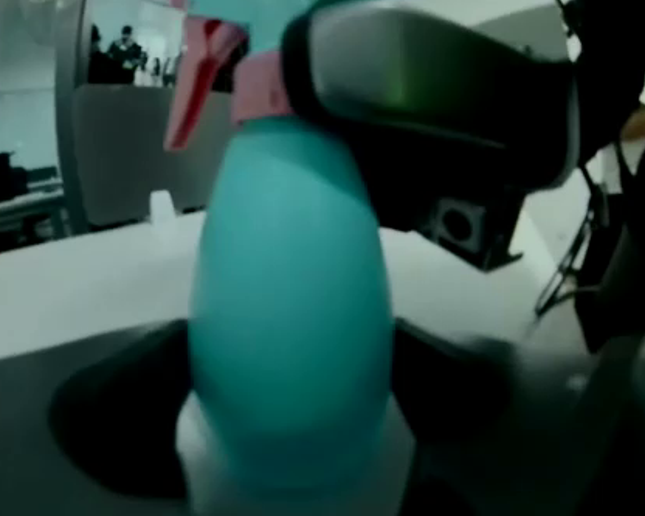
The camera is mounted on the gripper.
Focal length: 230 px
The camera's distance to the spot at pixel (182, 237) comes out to 31 cm.
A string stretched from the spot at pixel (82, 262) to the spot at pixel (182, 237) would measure 14 cm.
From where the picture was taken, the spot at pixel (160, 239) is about 30 cm away.
